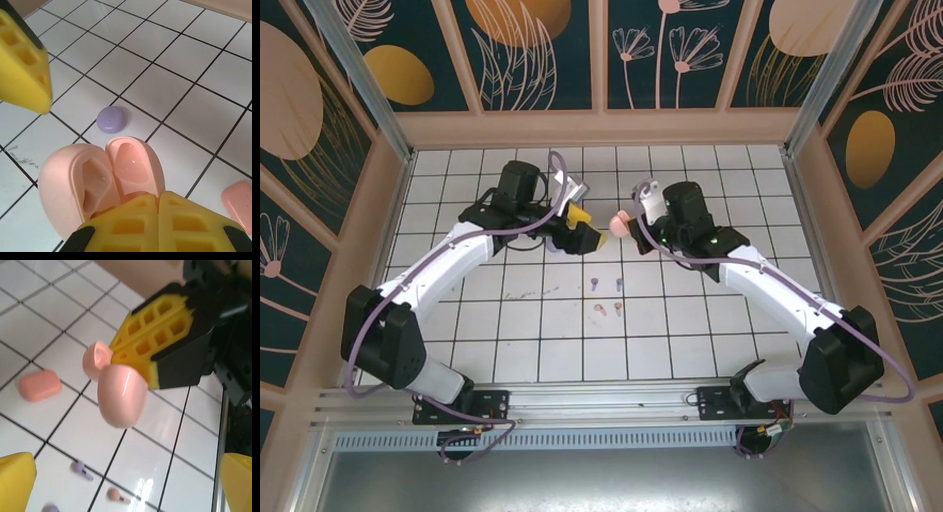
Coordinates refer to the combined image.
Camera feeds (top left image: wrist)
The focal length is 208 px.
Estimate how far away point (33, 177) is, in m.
0.328
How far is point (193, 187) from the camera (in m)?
0.290
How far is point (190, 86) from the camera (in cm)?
37.5
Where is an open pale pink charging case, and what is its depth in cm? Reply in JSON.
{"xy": [99, 176], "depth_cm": 8.4}
